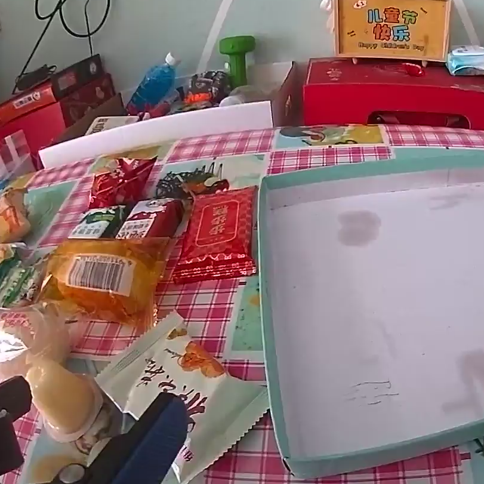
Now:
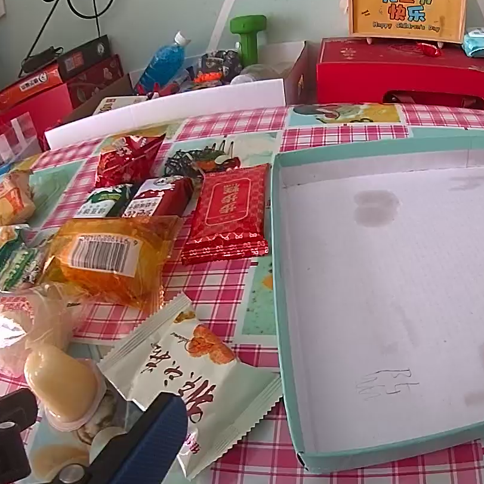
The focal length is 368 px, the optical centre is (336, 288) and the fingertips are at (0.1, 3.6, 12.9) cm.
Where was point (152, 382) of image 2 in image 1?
[147, 395]
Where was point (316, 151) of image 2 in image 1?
[301, 174]
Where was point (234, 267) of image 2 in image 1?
[223, 286]
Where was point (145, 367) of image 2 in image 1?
[140, 381]
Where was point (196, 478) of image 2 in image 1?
out of view
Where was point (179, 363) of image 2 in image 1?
[173, 377]
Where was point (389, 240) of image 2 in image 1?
[371, 258]
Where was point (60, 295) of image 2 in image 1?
[58, 312]
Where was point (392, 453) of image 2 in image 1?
[374, 458]
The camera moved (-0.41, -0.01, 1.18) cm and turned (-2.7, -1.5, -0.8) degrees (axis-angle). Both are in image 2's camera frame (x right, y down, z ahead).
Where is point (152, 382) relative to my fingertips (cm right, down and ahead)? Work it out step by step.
Match in image 1: (147, 395)
Lens distortion: too large to triangulate
Depth by eye ≈ 15.6 cm
Right of the camera ≈ -8.8 cm
Down from the camera ≈ 4.5 cm
From the fingertips = (right, down, depth) − fingertips = (-8.8, 4.5, 15.6) − (0.1, 3.6, 12.9) = (-8.9, 0.9, 2.7) cm
Between the fingers? no
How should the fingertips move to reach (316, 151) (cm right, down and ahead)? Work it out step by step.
Match in image 1: (301, 174)
Lens distortion: small
Corrected for the turn = (301, 174) rotated by (2.7, 1.5, 0.8) degrees = (312, 155)
Disparity in x = 312 − 316 = -4 px, too small to triangulate
Depth by eye ≈ 28.2 cm
Right of the camera ≈ -1.7 cm
Down from the camera ≈ -11.0 cm
From the fingertips = (right, down, depth) − fingertips = (-1.7, -11.0, 28.2) − (0.1, 3.6, 12.9) = (-1.8, -14.6, 15.3) cm
Between the fingers? no
